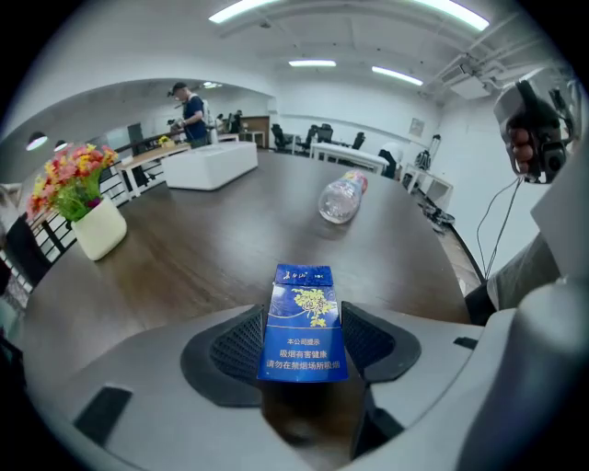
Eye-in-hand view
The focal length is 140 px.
<question>How far are point (353, 217) and point (182, 220) from each other in centimeters?</question>
<answer>32.8</answer>
<question>Given point (263, 183) and point (294, 161), return the one farther from the camera.</question>
<answer>point (294, 161)</answer>
<question>Tell me the distance from the camera to point (397, 176). Use centimeters.</question>
<answer>385.2</answer>
<question>how far away is point (353, 217) from the camera in this shot
Use centimeters.</question>
<answer>27.0</answer>
<question>Between point (398, 303) and point (409, 282), which is at greater depth?</question>
<answer>point (409, 282)</answer>
<question>Compute the depth of point (182, 220) in camera coordinates. Use centimeters.</question>
<answer>20.9</answer>
<question>Distance, point (397, 176) to point (398, 303) in centimeters?</question>
<answer>521.1</answer>
